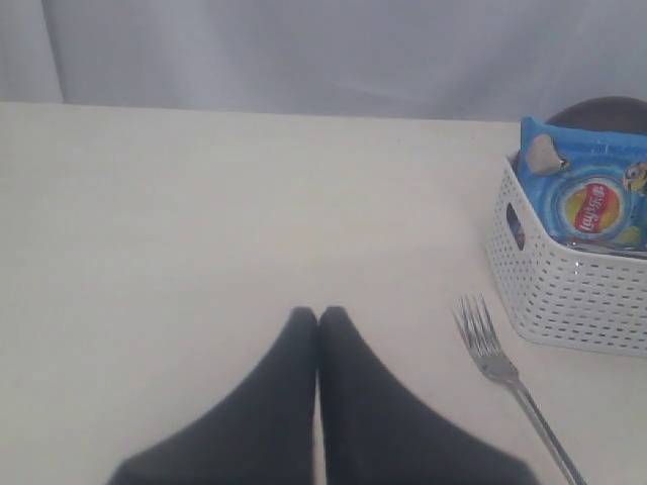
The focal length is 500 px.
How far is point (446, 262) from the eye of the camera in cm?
43.4

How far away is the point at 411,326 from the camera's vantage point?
0.37 m

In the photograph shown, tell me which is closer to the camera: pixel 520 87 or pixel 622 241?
pixel 622 241

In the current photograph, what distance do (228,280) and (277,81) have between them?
42.3 centimetres

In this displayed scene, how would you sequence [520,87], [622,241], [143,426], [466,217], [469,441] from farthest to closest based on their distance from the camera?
[520,87] → [466,217] → [622,241] → [143,426] → [469,441]

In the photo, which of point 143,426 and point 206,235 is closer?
point 143,426

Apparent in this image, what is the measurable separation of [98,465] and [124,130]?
1.304 ft

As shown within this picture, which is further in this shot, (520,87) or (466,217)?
(520,87)

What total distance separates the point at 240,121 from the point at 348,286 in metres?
0.31

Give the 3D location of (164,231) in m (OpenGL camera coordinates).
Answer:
(-0.135, -0.010, -0.427)

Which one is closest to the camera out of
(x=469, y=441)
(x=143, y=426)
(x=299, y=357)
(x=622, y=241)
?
(x=469, y=441)

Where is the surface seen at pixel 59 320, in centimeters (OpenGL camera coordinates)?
(-17.6, -6.8, -33.7)

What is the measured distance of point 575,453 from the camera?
29.7cm

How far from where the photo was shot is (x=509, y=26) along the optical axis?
71.6 cm

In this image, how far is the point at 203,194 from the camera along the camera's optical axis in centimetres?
48.1

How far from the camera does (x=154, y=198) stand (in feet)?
1.53

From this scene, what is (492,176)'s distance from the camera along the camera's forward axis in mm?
576

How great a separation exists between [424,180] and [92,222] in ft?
1.10

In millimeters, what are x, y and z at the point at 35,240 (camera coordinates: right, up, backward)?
(-227, -17, -399)

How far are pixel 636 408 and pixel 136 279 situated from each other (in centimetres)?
35.7

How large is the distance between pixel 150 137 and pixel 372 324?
0.35 metres

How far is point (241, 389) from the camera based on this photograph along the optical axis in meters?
0.08

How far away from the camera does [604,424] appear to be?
31.6 cm
